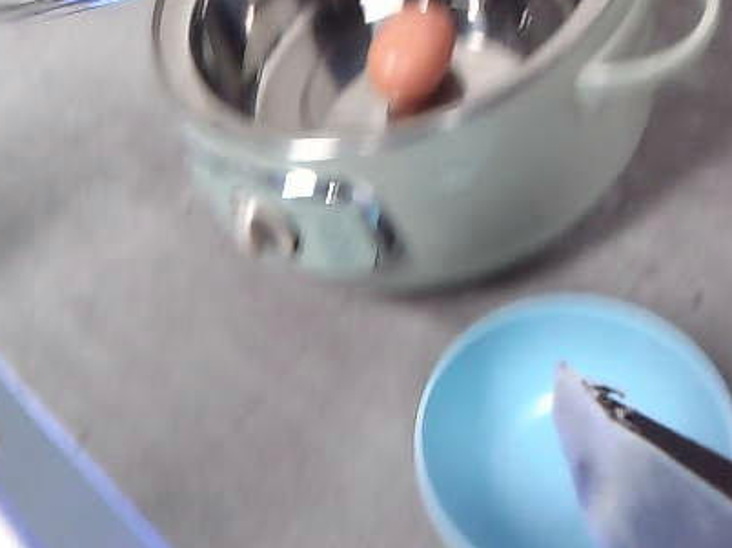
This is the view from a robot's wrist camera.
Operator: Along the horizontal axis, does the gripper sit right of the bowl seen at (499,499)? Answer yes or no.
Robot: No.
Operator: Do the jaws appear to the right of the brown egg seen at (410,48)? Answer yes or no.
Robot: No.
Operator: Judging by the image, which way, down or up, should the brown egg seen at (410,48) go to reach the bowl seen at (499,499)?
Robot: Down.
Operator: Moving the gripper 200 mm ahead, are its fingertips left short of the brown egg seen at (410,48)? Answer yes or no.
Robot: Yes.
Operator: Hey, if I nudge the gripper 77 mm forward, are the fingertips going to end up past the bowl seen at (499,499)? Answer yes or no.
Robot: No.
